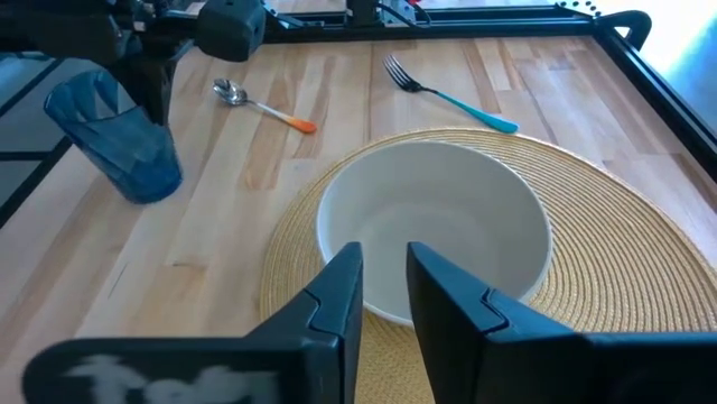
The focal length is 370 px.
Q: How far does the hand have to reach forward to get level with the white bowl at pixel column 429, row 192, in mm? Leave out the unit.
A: 227
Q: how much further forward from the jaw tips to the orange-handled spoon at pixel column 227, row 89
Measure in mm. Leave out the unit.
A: 408
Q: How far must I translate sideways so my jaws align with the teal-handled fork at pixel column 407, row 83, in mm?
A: 58 to the right
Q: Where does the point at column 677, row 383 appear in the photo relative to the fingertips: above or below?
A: below
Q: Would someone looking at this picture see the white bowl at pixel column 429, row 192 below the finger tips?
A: no
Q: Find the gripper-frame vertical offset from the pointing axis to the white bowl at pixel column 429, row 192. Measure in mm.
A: 57 down
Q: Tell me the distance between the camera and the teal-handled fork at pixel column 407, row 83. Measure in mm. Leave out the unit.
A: 495
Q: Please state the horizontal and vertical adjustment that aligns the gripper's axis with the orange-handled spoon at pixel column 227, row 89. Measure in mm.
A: 182 to the left; 24 up
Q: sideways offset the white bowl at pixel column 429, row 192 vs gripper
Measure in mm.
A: 57 to the right
